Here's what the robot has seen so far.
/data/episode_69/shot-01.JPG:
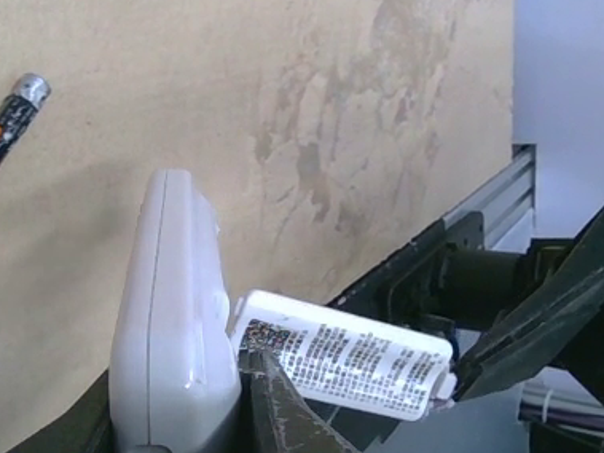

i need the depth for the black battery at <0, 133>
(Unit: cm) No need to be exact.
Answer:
20
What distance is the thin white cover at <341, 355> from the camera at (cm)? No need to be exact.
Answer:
17
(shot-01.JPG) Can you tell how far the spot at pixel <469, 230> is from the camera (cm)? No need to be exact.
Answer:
60
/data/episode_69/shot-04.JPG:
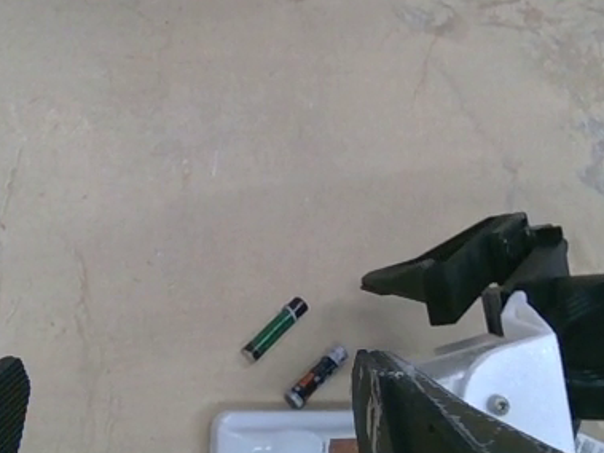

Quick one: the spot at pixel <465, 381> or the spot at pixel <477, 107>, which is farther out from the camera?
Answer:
spot at pixel <477, 107>
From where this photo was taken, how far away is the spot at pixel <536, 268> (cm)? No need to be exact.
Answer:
27
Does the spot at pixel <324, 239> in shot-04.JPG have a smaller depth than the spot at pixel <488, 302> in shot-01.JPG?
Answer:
Yes
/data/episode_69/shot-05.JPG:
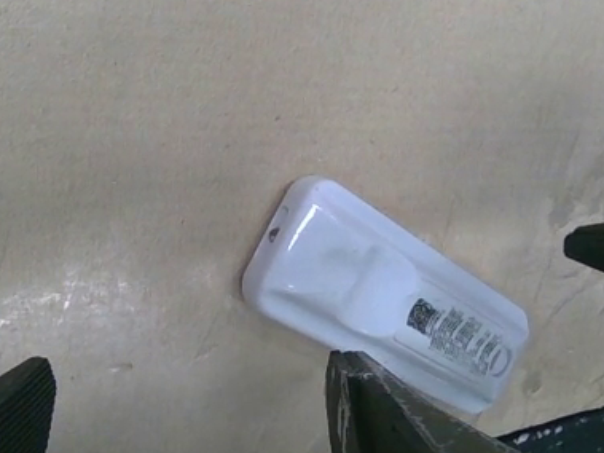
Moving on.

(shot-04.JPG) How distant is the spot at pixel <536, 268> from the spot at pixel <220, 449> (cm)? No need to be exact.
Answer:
17
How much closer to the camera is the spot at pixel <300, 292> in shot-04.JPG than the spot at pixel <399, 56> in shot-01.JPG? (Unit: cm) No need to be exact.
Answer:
9
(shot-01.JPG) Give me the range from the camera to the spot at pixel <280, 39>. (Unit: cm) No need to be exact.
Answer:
35
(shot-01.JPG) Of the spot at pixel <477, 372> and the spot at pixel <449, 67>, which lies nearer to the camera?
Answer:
spot at pixel <477, 372>
